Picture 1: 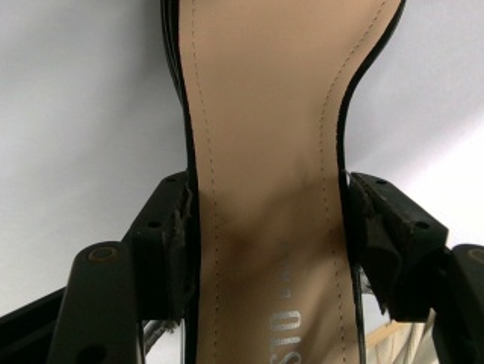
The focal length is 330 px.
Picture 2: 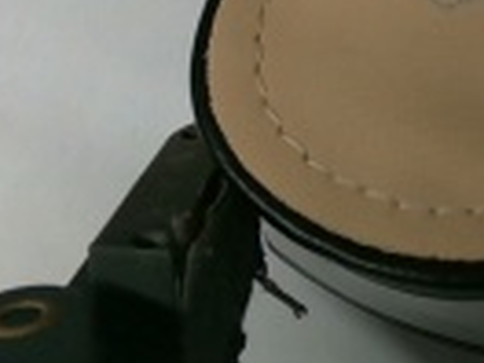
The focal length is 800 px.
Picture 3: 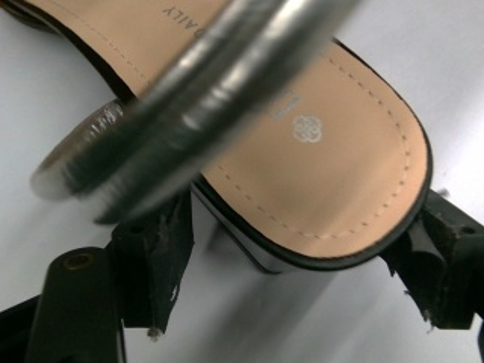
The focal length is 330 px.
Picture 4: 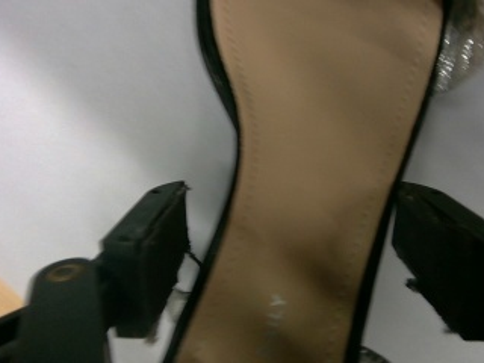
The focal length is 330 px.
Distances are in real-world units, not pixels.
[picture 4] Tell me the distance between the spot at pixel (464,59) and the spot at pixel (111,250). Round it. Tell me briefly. My estimate is 11 cm.
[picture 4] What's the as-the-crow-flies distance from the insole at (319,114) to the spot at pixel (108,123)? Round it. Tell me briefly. The distance is about 8 cm.
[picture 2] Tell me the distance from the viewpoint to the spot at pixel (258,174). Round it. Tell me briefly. 7 cm.
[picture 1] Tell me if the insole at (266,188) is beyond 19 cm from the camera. No.
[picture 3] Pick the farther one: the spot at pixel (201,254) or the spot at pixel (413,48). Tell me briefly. The spot at pixel (413,48), I'd say.
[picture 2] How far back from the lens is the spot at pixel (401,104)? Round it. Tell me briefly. 7 cm.
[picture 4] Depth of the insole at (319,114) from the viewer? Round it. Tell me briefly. Close to 10 cm.
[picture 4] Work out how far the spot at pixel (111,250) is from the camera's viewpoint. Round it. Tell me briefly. It's about 7 cm away.
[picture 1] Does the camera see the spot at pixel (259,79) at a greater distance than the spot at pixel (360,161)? No.
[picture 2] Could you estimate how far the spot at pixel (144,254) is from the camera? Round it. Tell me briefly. The spot at pixel (144,254) sits about 7 cm away.
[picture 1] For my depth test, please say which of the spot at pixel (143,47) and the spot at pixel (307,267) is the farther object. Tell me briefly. That's the spot at pixel (143,47).
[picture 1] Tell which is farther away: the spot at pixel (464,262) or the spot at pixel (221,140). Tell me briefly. My answer is the spot at pixel (221,140).
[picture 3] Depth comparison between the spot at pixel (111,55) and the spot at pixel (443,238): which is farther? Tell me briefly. My answer is the spot at pixel (111,55).
